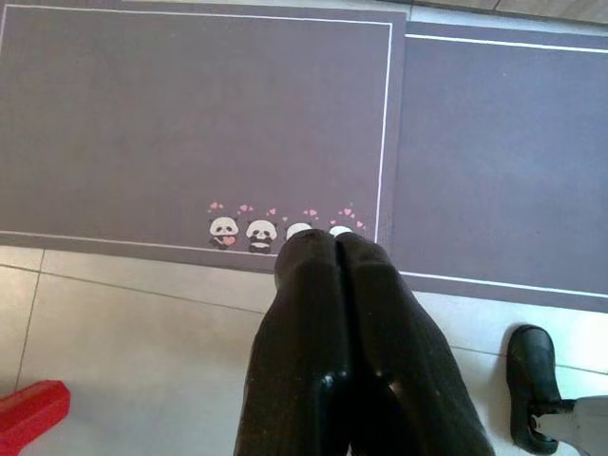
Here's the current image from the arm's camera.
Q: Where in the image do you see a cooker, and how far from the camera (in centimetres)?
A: I can't answer that: there isn't a cooker in the photo.
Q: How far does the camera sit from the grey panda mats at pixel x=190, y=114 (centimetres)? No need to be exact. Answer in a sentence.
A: It's roughly 66 cm from the lens.
